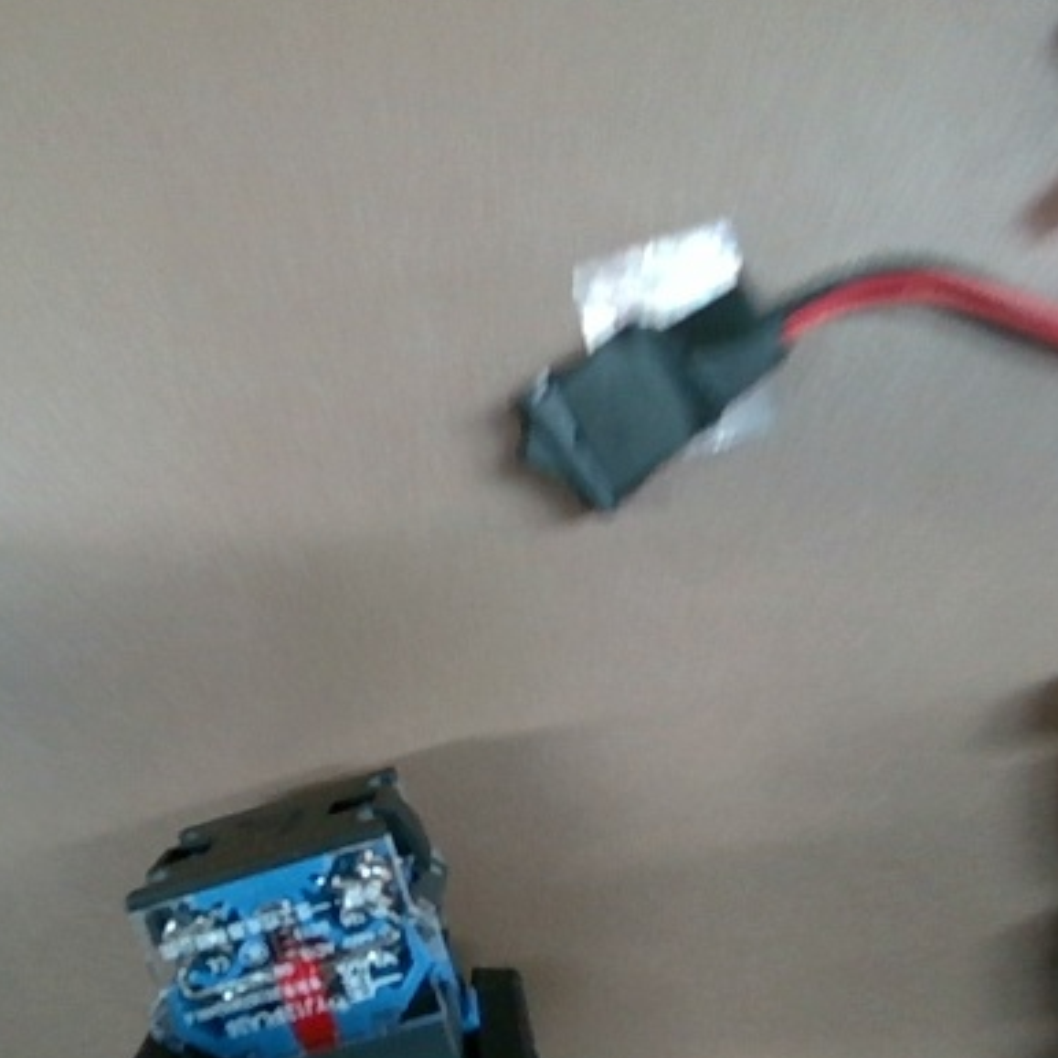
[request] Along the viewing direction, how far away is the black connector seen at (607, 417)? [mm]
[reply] 146
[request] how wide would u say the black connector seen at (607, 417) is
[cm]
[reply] 1.7
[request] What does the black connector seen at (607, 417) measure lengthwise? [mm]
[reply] 38
